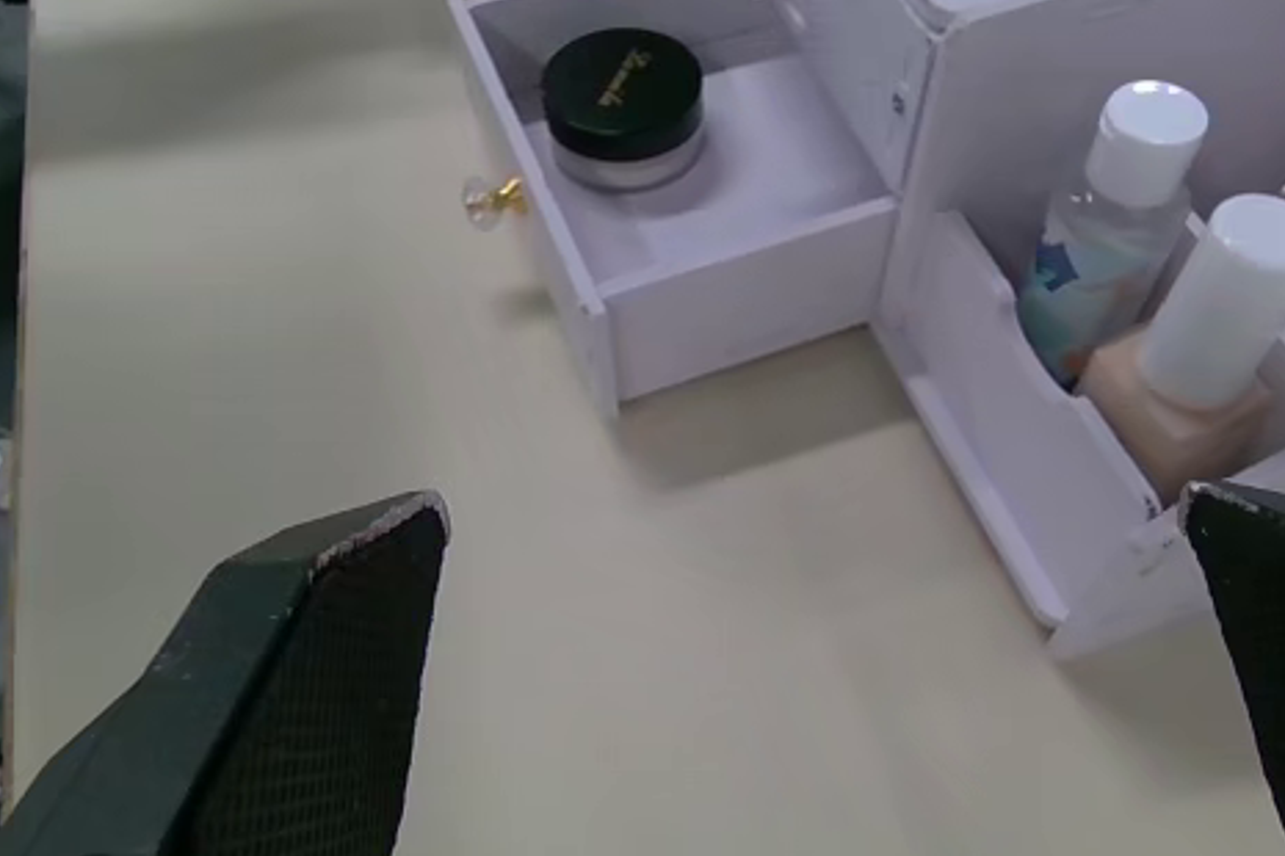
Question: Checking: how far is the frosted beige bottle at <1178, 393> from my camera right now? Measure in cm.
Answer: 24.9

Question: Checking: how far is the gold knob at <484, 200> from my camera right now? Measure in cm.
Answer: 33.8

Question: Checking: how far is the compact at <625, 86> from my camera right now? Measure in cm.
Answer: 35.3

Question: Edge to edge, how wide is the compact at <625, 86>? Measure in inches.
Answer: 2.0

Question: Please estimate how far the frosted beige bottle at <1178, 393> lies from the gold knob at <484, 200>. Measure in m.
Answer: 0.210

